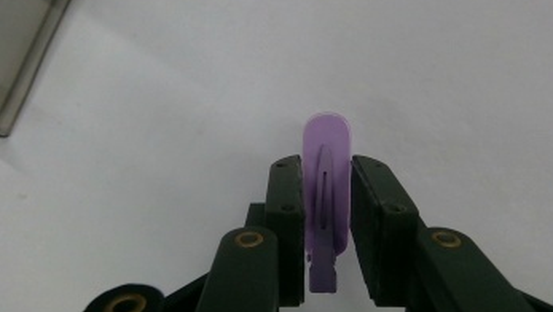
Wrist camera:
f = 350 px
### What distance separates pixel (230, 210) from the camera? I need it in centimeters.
13.9 cm

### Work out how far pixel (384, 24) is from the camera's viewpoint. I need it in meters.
0.131 m

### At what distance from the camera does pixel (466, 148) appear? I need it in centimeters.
12.5 cm

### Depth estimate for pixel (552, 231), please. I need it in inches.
4.7 in

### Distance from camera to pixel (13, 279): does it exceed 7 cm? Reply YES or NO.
YES

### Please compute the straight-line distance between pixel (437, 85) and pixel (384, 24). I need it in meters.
0.031 m

